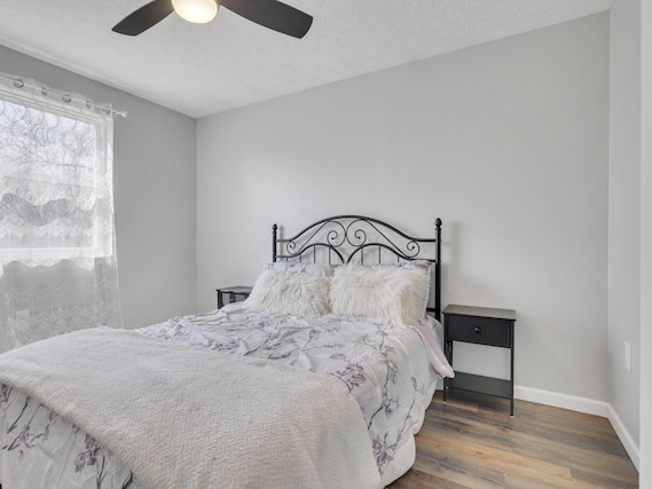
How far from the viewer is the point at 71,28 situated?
7.69 ft

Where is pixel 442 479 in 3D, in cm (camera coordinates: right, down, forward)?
(57, 114, 171)

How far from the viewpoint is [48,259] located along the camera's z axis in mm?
2689

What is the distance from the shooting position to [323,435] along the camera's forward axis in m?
1.14

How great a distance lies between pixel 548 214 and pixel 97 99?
390 centimetres

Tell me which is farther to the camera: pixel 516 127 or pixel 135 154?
pixel 135 154

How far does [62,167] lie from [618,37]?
403 centimetres

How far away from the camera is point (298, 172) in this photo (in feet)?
11.5

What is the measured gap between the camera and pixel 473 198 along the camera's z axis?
2.71 m

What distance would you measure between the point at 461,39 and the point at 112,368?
3027 mm

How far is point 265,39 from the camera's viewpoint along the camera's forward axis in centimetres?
254

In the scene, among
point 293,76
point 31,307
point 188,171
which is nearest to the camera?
point 31,307

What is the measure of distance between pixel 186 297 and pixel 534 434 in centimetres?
354

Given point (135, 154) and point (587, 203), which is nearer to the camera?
point (587, 203)

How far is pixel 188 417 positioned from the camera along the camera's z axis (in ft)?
3.38

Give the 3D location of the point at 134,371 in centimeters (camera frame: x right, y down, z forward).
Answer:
(-75, 50, 133)

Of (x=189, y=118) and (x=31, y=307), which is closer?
(x=31, y=307)

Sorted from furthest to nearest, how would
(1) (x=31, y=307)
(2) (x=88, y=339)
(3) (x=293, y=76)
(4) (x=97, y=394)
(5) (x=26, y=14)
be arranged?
(3) (x=293, y=76) > (1) (x=31, y=307) > (5) (x=26, y=14) > (2) (x=88, y=339) > (4) (x=97, y=394)

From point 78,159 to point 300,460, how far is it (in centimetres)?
307

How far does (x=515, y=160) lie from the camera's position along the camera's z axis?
2.59 m

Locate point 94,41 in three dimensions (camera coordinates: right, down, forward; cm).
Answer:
(-172, -151, 252)

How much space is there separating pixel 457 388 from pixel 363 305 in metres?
0.95

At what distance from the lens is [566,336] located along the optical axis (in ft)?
8.03
